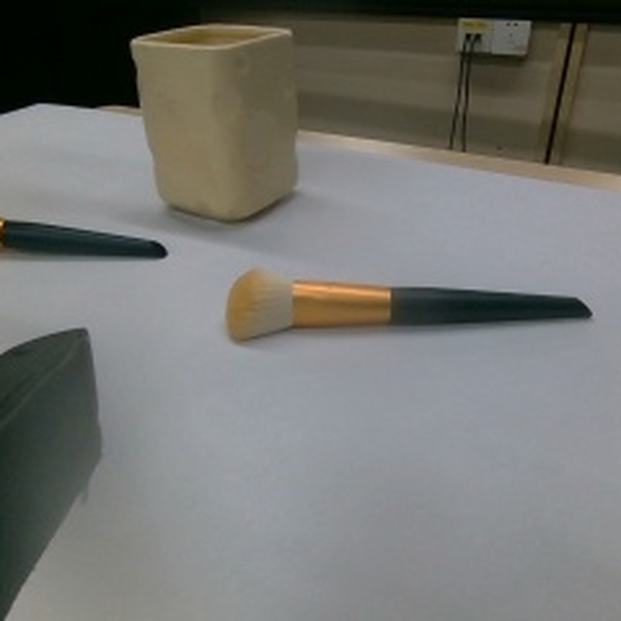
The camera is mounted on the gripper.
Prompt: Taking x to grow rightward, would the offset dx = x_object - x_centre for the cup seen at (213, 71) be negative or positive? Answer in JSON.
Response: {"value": "negative"}

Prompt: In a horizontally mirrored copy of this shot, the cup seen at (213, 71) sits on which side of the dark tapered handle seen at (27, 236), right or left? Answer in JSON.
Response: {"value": "left"}

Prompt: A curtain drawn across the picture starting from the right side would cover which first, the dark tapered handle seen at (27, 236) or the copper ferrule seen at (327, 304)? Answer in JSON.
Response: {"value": "the copper ferrule"}

